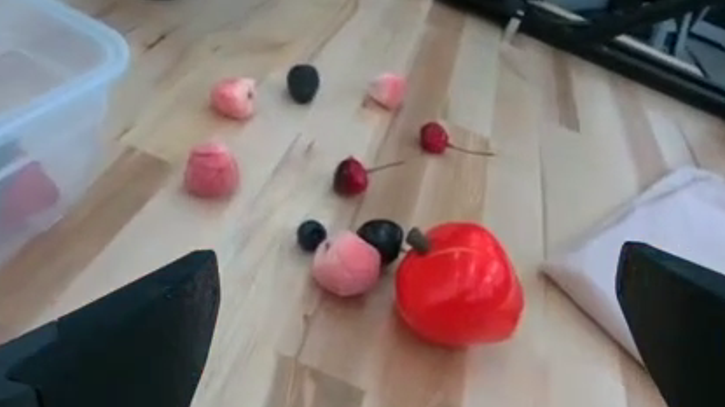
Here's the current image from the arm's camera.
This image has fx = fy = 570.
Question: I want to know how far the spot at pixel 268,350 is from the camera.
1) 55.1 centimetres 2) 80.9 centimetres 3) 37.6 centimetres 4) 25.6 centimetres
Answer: 4) 25.6 centimetres

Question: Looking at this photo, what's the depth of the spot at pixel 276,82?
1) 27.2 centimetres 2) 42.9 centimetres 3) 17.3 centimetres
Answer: 2) 42.9 centimetres

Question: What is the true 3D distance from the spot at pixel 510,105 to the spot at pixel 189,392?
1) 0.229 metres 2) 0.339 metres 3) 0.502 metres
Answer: 3) 0.502 metres

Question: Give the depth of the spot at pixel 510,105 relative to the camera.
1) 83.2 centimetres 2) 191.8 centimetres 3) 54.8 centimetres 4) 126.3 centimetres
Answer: 3) 54.8 centimetres

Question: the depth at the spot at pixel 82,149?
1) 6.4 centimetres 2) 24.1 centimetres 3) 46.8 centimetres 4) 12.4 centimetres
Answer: 2) 24.1 centimetres

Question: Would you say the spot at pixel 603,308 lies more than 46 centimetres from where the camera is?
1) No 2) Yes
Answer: 1) No

